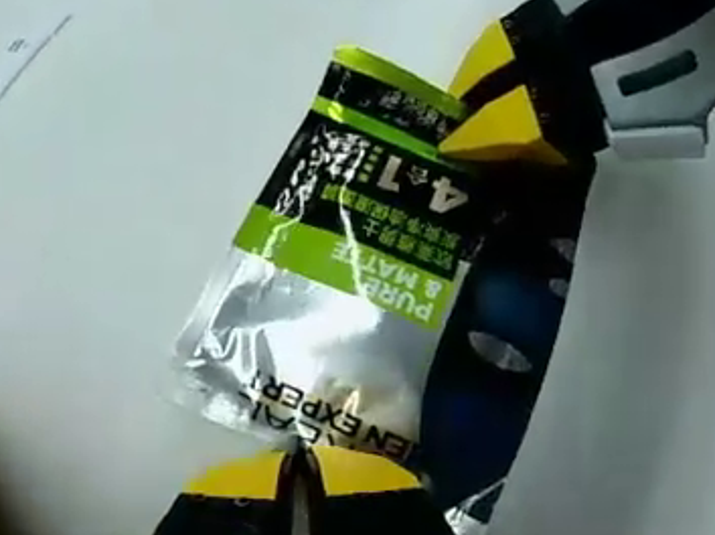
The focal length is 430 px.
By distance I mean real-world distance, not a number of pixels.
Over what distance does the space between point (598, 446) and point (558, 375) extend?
3.2 cm

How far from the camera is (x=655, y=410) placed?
12.6 cm

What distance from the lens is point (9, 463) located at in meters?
0.119

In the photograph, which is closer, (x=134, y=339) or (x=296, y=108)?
(x=134, y=339)

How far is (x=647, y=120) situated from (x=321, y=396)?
12.6 cm

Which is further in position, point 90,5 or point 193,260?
point 90,5

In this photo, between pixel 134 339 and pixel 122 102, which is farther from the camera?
pixel 122 102

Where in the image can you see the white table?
(148, 41)

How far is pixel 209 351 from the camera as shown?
136 millimetres

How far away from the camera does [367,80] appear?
0.162 m

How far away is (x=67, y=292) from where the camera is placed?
14.6 cm

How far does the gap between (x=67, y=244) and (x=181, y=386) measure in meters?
0.084

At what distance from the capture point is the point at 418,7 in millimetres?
197

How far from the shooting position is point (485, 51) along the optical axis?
0.137 m

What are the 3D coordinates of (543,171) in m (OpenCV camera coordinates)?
(0.071, -0.035, 0.148)

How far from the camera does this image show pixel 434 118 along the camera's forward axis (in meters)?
0.159

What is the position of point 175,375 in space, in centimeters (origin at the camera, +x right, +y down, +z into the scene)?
(-6.2, 3.8, 13.5)

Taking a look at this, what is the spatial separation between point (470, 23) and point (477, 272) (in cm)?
13.8

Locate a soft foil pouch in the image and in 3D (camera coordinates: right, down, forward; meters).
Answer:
[351, 266], at (-0.002, 0.000, 0.143)
